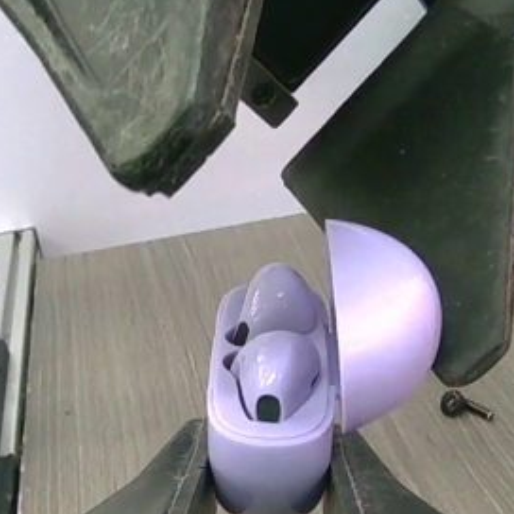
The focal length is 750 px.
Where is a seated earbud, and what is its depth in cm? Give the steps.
Pixel: (276, 369)
Opposite edges: (240, 389), (320, 360)
Apparent span = sqrt((320 - 240)^2 + (389 - 360)^2) = 85 px
True span ≈ 1.4 cm
Depth = focal length * true span / apparent span = 750 * 1.4 / 85 = 12.4 cm
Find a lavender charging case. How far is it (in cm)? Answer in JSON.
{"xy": [376, 341], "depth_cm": 10.8}
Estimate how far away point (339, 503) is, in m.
0.10
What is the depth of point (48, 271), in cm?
67.0
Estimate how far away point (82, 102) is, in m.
0.08
